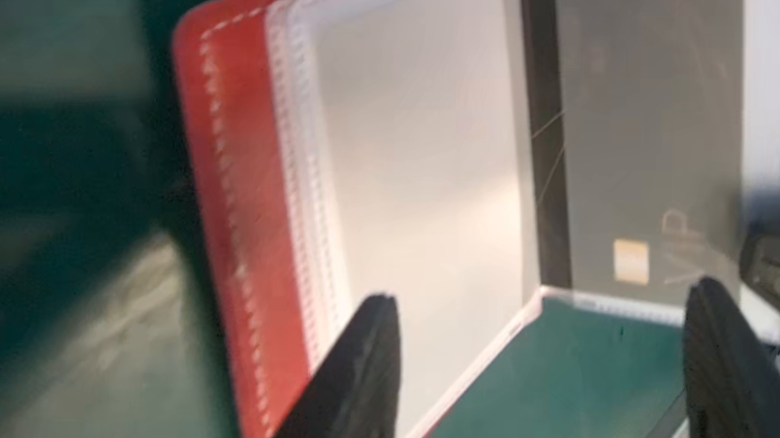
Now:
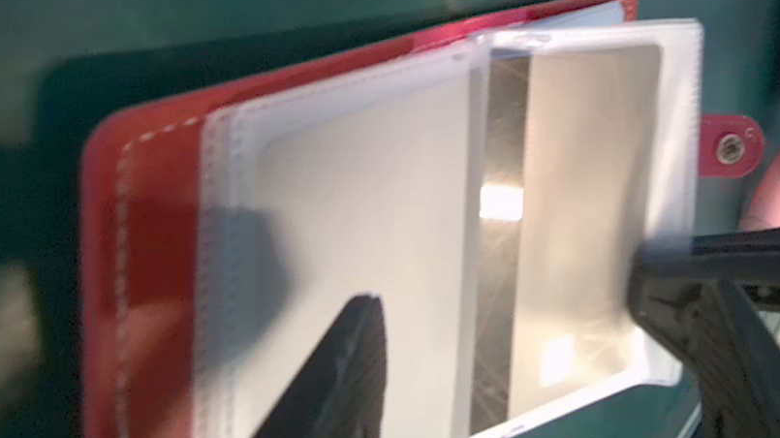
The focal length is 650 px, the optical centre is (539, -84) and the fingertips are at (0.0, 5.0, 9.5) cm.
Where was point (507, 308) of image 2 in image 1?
[559, 188]
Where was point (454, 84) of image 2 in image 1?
out of view
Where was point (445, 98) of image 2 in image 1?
out of view
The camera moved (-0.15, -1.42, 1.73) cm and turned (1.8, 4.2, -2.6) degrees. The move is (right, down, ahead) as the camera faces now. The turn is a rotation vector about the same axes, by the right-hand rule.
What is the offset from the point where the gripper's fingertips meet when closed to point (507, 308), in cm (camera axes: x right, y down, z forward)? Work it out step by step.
In image 1: (559, 188)
Lens distortion: small
Without the rotation = (559, 188) rotated by (-1.8, -4.2, 2.6) degrees = (498, 212)
Disparity in y = 212 - 308 = -96 px
Pixels from centre = 212 - (-84) = 296 px
Depth = (focal length * move down - pixels from centre * move ahead) / disparity = (650 * (-1.42) - 296 * 1.73) / (-96) = (-923 - 512.08) / (-96) = -1435.08 / (-96) = 14.9 cm
Right of the camera: about -0.7 cm
Down from the camera: about 8.3 cm
From the fingertips = (right, down, depth) - fingertips = (-0.7, 8.3, 14.9) - (0.0, 5.0, 9.5) = (-0.7, 3.3, 5.4) cm
Would the fingertips close on that exact spot? no
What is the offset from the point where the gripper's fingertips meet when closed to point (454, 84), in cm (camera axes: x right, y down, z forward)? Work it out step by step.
In image 1: out of view, so can't triangulate
Depth by eye: about 13.2 cm
Right of the camera: about -1.7 cm
Down from the camera: about 3.2 cm
From the fingertips = (right, down, depth) - fingertips = (-1.7, 3.2, 13.2) - (0.0, 5.0, 9.5) = (-1.7, -1.8, 3.7) cm
Would the fingertips close on that exact spot? no
